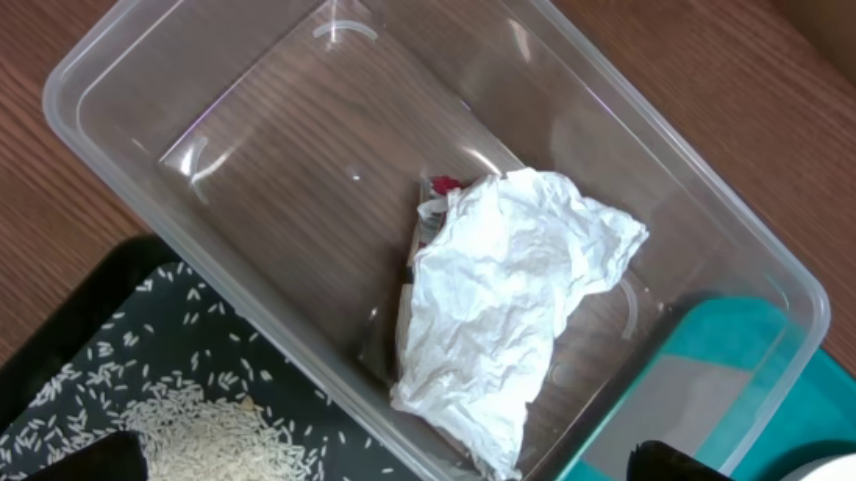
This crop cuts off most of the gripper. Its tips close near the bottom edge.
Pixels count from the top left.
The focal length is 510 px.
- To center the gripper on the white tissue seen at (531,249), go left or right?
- Easy: right.
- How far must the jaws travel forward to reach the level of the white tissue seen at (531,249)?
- Roughly 18.5 centimeters.
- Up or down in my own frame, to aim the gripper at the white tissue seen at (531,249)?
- Move down.
